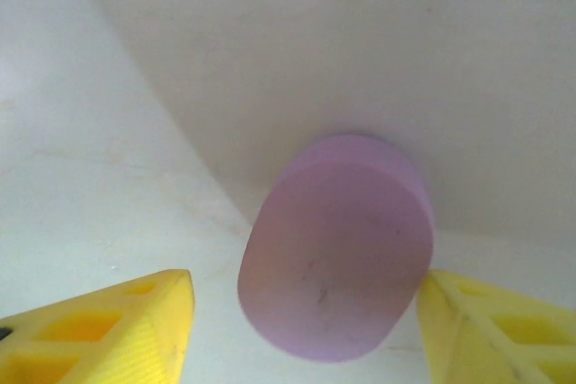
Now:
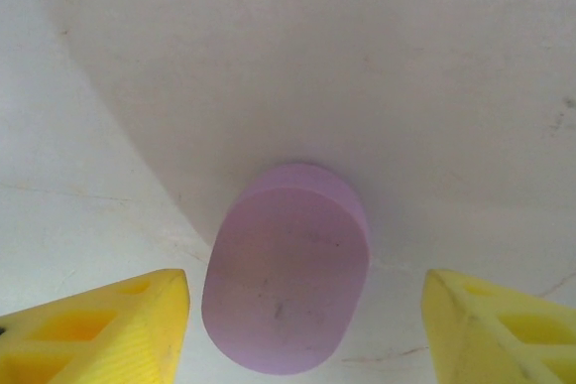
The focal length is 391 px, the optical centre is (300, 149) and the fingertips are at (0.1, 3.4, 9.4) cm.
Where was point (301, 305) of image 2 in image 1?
[346, 292]
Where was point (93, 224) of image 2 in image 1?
[130, 194]
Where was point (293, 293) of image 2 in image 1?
[337, 279]
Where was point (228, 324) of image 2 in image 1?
[267, 307]
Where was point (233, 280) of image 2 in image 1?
[274, 260]
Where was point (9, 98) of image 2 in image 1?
[45, 63]
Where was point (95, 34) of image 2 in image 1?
out of view
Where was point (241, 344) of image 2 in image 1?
[280, 328]
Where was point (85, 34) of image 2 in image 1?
out of view
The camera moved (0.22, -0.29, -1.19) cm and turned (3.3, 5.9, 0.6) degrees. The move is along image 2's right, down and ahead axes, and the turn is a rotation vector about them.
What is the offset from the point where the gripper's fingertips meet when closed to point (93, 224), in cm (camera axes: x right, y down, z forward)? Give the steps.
Match in image 1: (130, 194)
Lens distortion: small
With the camera's turn undone = (130, 194) rotated by (-3.3, -5.9, -0.6) degrees = (79, 222)
Parallax in x = 79 − 93 = -14 px
Pixels from centre = 79 − 300 = -221 px
Depth = (focal length × move right − pixels from centre × move ahead) / parallax = (391 × 0.22 − (-221) × (-1.19)) / (-14) = (86.02 − 262.99) / (-14) = -176.97 / (-14) = 12.6 cm
Right of the camera = (x − centre x) × depth / focal length = (93 − 300) × 12.6 / 391 = -6.7 cm
Down from the camera = (y − centre y) × depth / focal length = (224 − 149) × 12.6 / 391 = 2.4 cm
From the fingertips = (right, down, depth) − fingertips = (-6.7, 2.4, 12.6) − (0.1, 3.4, 9.4) = (-6.8, -1.0, 3.2) cm
If I closed now, would that point be between the fingertips? no
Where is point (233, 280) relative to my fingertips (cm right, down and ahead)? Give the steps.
Match in image 1: (274, 260)
Lens distortion: small
With the camera's turn undone = (274, 260) rotated by (-3.3, -5.9, -0.6) degrees = (234, 287)
Parallax in y = 287 − 280 = 7 px, too small to triangulate
Depth ≈ 9.7 cm
Right of the camera = (x − centre x) × depth / focal length = (233 − 300) × 9.7 / 391 = -1.7 cm
Down from the camera = (y − centre y) × depth / focal length = (280 − 149) × 9.7 / 391 = 3.2 cm
From the fingertips = (right, down, depth) − fingertips = (-1.7, 3.2, 9.7) − (0.1, 3.4, 9.4) = (-1.8, -0.2, 0.3) cm
If I closed now, would that point be between the fingertips? yes
